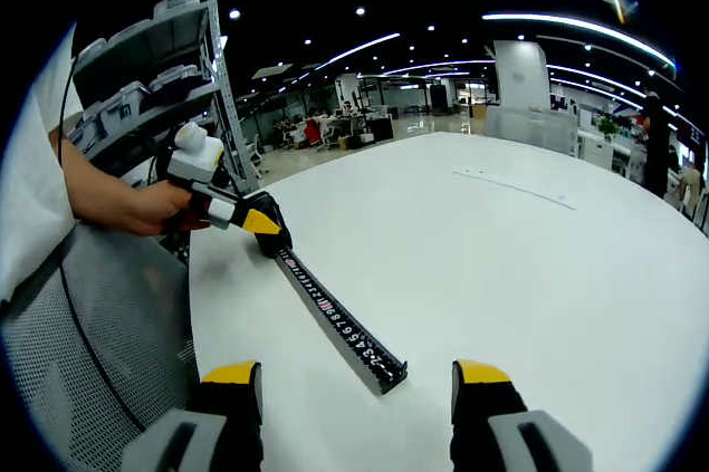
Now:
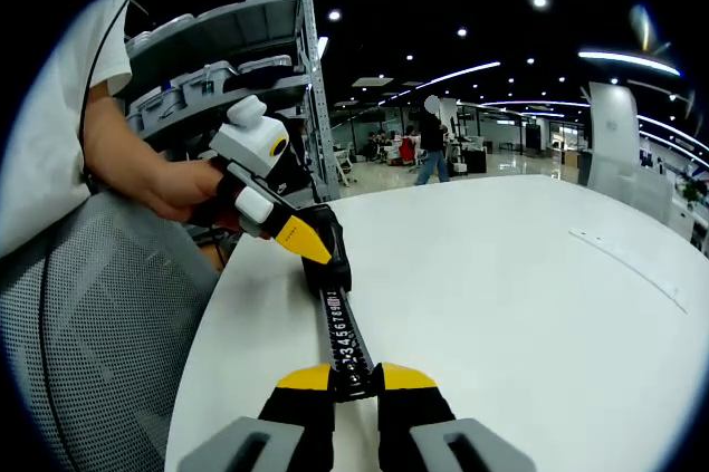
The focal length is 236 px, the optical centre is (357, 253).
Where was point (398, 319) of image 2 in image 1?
[328, 250]
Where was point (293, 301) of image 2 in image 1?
[253, 263]
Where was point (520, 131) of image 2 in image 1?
[425, 93]
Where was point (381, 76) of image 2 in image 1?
[280, 64]
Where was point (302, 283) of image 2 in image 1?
[260, 252]
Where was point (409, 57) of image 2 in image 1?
[307, 41]
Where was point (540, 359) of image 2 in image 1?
[429, 249]
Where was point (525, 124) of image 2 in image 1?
[429, 86]
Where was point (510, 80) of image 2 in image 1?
[411, 48]
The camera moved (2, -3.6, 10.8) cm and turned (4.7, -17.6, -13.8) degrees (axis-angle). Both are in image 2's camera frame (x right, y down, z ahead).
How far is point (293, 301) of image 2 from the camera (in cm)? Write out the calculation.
Same point in image 1: (253, 263)
Lens distortion: too large to triangulate
Estimated depth ≈ 25.0 cm
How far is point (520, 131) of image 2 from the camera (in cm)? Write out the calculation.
Same point in image 1: (425, 93)
Lens distortion: too large to triangulate
Estimated depth ≈ 471.6 cm
